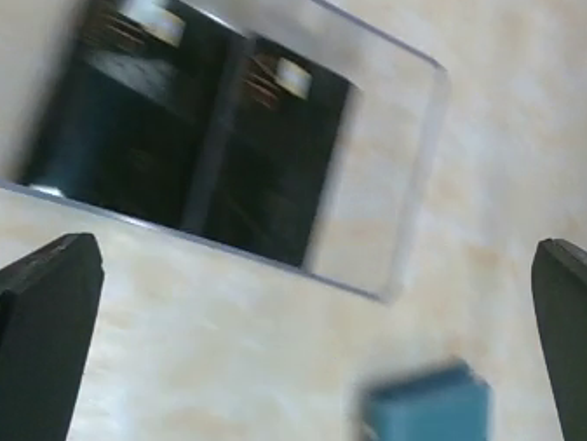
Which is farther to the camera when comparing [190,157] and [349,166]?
[349,166]

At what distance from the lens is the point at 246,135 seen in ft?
0.974

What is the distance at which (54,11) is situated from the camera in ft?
0.865

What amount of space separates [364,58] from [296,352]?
5.44 inches

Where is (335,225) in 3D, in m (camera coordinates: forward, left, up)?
(0.346, -0.019, -0.002)

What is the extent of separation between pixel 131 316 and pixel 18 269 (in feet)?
0.557

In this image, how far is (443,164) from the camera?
383mm

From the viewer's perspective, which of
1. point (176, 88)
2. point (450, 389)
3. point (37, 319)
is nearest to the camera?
point (37, 319)

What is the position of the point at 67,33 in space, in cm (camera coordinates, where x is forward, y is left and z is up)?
(26.2, 7.9, 6.6)

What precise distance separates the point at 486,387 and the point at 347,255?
107mm

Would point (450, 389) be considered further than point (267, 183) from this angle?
Yes

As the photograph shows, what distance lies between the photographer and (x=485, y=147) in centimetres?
40.1

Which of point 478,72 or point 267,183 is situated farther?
point 478,72

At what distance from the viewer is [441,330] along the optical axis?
0.392 meters

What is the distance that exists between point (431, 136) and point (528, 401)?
0.171 meters

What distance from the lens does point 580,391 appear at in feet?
0.401

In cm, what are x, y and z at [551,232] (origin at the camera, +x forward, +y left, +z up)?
(44.1, -15.2, -0.7)

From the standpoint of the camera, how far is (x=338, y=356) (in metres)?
0.353

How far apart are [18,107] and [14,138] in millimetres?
11

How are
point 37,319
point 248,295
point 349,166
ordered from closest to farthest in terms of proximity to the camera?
point 37,319 < point 248,295 < point 349,166

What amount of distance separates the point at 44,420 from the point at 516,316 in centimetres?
34.5

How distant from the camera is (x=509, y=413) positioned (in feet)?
1.406

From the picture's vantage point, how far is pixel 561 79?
1.427 ft
